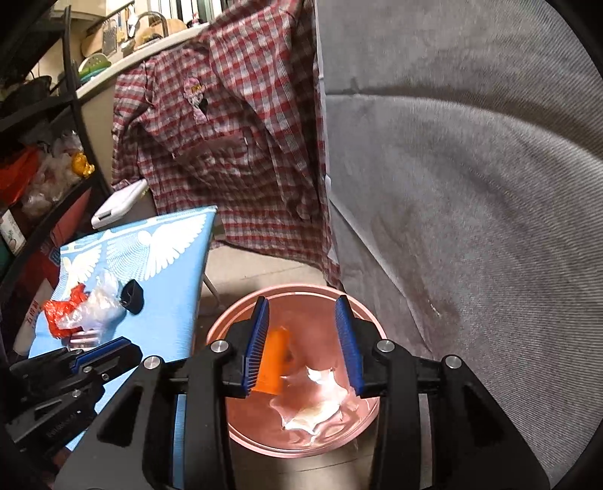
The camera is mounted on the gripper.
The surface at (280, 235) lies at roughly 73.8 centimetres from the camera.
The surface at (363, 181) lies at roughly 26.8 centimetres from the camera.
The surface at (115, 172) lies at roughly 63.6 centimetres from the camera.
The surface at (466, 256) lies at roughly 11.9 centimetres from the camera.
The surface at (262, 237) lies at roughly 78.3 centimetres from the camera.
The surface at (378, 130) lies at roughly 19.7 centimetres from the camera.
